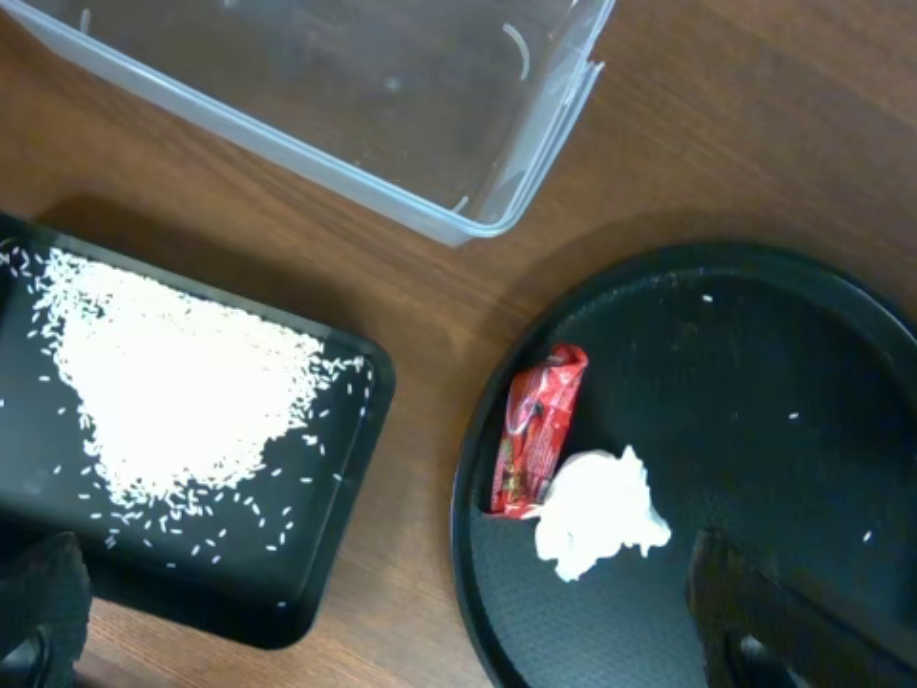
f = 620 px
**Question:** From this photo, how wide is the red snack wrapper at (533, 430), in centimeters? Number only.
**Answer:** 4

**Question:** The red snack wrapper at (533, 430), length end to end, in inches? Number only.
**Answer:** 4

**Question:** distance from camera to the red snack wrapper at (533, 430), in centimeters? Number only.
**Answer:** 37

